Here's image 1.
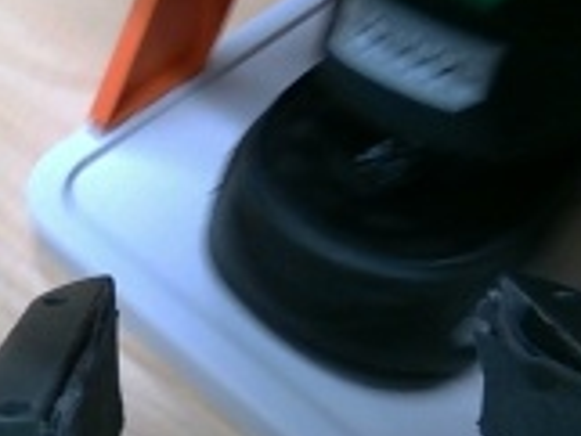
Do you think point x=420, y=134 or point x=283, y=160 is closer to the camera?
point x=420, y=134
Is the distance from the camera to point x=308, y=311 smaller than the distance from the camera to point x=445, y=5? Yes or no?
no
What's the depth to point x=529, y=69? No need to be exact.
13 cm
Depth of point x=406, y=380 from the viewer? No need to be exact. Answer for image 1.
16 cm
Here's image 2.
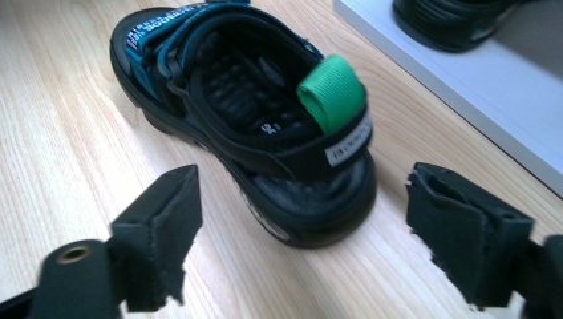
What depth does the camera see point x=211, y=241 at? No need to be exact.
16 cm
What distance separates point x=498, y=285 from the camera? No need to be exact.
6 cm
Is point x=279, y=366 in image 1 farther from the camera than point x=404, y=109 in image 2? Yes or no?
no
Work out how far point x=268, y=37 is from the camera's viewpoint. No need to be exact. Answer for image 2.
13 cm
